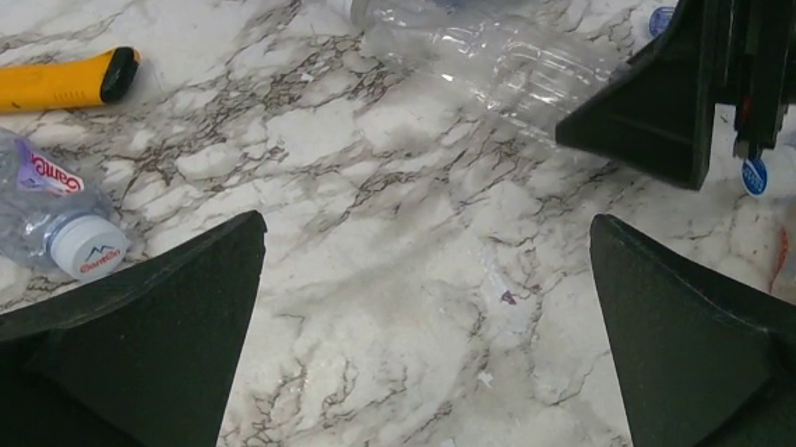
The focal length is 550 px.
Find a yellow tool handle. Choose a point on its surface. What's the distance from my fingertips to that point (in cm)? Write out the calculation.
Where the fingertips would meet: pixel (426, 227), depth ~ 14.9 cm
Yellow tool handle: pixel (94, 81), depth ~ 33.8 cm
Forward = object depth - fingertip depth = 33.8 - 14.9 = 18.9 cm
Right of the fingertips ~ -21.6 cm
Down from the fingertips ~ -6.6 cm
Distance = sqrt(forward**2 + right**2 + down**2) = sqrt(18.9**2 + (-21.6)**2 + (-6.6)**2) = 29.5 cm
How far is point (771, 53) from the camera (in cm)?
21.4
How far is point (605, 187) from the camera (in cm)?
34.9
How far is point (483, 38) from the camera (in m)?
0.386
